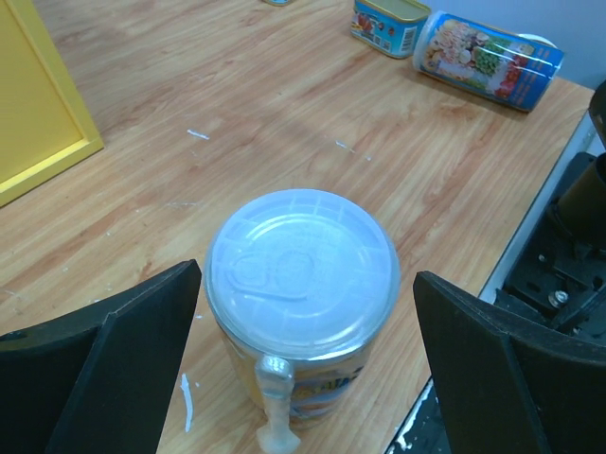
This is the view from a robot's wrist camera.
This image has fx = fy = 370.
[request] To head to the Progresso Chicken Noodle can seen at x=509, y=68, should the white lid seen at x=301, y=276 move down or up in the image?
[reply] Up
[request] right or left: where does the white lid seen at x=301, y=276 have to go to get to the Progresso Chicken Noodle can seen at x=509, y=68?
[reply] Right
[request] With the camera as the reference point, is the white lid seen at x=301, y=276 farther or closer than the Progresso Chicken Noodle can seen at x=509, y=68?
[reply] Closer
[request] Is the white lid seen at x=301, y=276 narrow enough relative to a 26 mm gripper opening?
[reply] No
